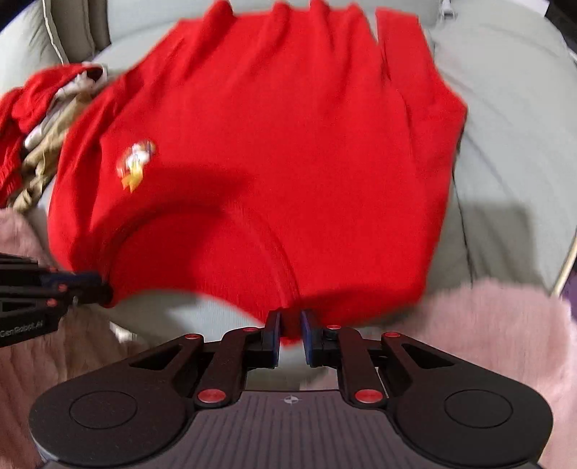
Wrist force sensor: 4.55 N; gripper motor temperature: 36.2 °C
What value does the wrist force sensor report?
4.55 N
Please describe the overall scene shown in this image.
A red garment with a small white and yellow emblem lies spread out on a pale grey, cushioned surface. Fluffy, pinkish-cream material occupies the lower part of the view, and more red fabric with a beige portion is visible at the upper left. A black gripper extends into the view from the bottom, and another black mechanical device is visible at the left edge.
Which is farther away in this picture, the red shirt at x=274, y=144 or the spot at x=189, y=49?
The spot at x=189, y=49.
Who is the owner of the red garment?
The image cannot tell that.
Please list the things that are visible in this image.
A red garment, other red and beige fabric, a pale grey cushioned surface, fluffy pinkish-cream material, a black gripper and another black device are visible.
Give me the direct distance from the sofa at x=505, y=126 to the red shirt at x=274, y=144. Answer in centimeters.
Approximately 25.6 centimeters.
